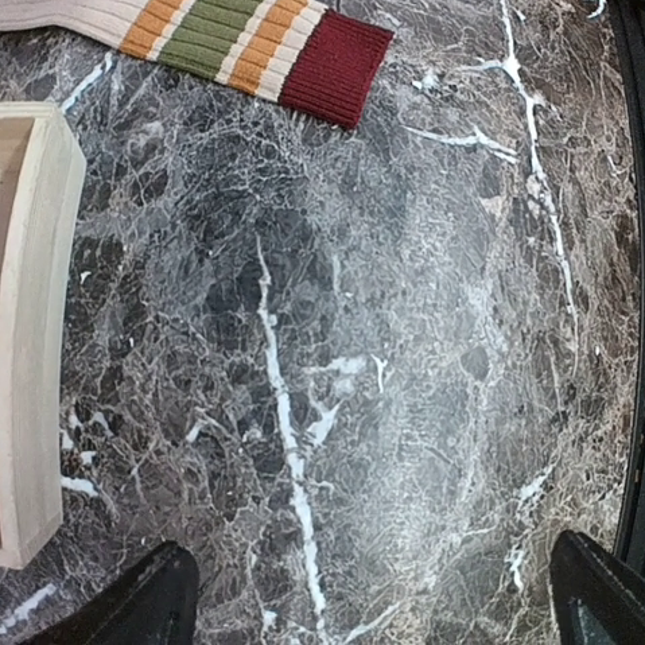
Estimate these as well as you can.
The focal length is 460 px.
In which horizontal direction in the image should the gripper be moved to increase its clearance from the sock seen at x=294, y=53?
right
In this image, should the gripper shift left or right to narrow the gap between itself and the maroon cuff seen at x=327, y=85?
left
